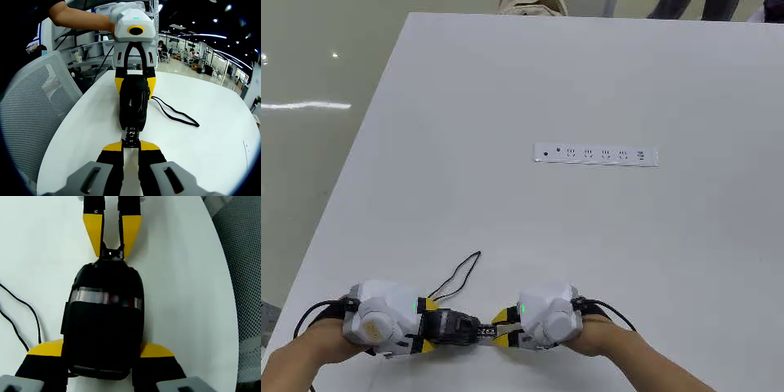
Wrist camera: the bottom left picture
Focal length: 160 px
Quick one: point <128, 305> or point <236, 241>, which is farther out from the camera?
It would be point <236, 241>.
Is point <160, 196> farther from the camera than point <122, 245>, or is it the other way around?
My answer is point <160, 196>.
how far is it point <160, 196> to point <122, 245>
Looks like 16.9 centimetres.
